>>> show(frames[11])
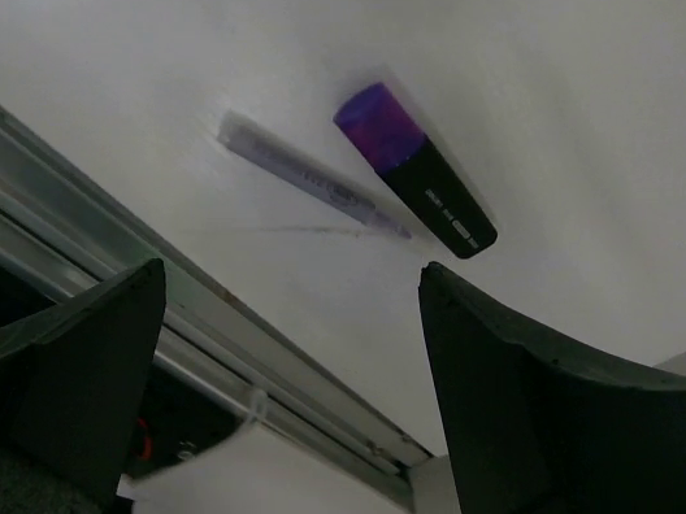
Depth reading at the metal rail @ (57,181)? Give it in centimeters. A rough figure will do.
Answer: 24 cm
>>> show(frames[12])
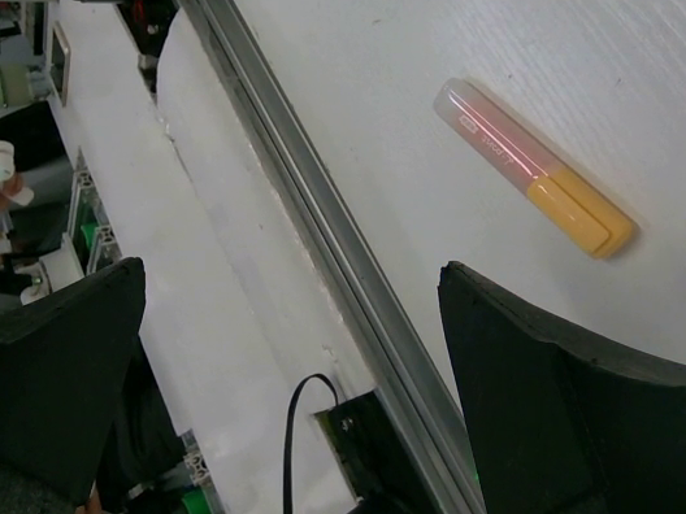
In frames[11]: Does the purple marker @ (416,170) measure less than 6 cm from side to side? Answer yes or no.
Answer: Yes
